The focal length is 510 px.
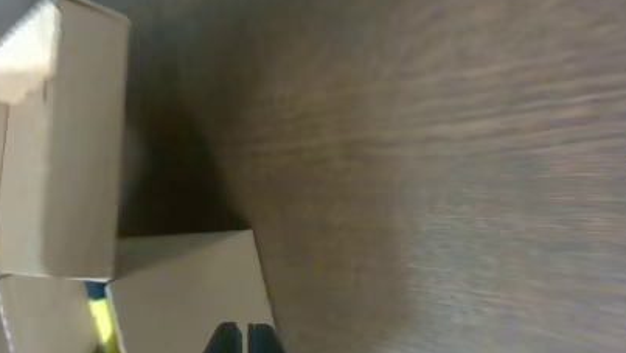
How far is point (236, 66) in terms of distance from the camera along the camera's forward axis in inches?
11.12

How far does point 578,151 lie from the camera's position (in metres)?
0.187

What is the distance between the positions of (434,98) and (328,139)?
58mm

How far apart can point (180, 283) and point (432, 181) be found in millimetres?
133

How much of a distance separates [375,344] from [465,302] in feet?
0.193

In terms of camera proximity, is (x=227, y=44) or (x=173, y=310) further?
(x=227, y=44)

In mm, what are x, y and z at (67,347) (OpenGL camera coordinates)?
(-191, -133, -374)

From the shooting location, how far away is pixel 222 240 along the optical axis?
0.284m

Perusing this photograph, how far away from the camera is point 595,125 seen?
0.182 metres

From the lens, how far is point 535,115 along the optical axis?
193 millimetres

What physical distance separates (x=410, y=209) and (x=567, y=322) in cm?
7.2

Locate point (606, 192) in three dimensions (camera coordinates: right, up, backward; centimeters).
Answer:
(9.9, -0.5, -18.5)

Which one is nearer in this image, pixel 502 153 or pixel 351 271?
pixel 502 153

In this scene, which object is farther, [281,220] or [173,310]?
[281,220]

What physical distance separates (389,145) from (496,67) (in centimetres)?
5.7

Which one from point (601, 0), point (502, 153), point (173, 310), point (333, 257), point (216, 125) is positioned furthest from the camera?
point (216, 125)

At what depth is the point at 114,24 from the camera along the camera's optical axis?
0.238m

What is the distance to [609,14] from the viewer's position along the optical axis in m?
0.172

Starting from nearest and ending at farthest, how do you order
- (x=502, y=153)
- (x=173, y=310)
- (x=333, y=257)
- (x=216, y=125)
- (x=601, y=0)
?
(x=601, y=0) → (x=502, y=153) → (x=173, y=310) → (x=333, y=257) → (x=216, y=125)

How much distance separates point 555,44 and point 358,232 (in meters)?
0.120

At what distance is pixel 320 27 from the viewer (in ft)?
0.793

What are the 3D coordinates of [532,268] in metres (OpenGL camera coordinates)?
(0.083, -0.035, -0.207)

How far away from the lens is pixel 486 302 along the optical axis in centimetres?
22.2
